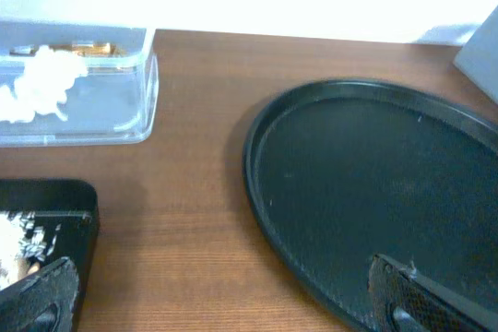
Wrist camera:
**Figure out whether the black tray at [382, 171] lies left or right of the hand.**
right

**At what distance from the camera does the black tray at [382, 171] appear?**
roughly 35 cm

